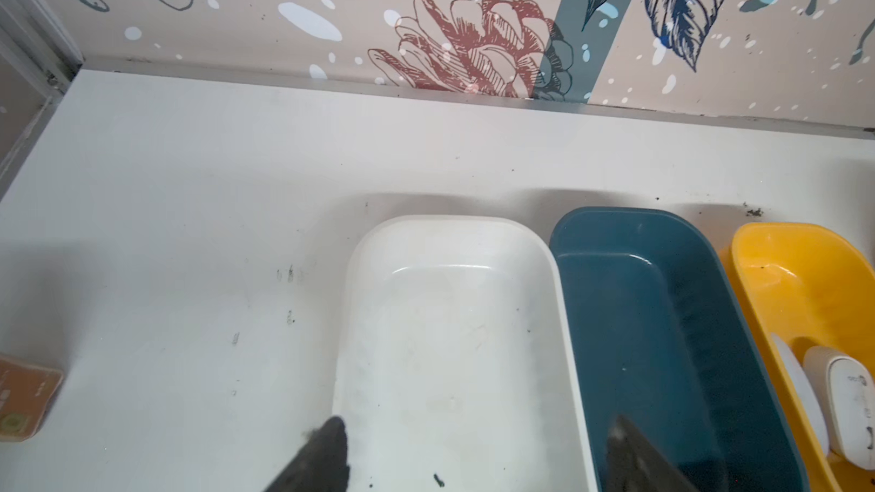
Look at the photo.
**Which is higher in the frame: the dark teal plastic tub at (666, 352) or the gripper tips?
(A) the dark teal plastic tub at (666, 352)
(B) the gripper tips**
A

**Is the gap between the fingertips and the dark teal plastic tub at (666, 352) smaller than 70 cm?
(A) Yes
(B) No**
A

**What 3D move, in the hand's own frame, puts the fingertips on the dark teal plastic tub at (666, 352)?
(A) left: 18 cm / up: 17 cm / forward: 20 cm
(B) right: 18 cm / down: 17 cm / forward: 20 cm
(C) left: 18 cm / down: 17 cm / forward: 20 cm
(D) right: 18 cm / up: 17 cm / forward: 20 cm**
B

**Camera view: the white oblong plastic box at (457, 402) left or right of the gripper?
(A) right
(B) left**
B

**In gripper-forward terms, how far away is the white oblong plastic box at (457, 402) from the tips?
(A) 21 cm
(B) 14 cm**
B

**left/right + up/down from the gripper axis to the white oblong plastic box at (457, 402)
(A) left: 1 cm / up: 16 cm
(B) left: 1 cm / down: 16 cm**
B

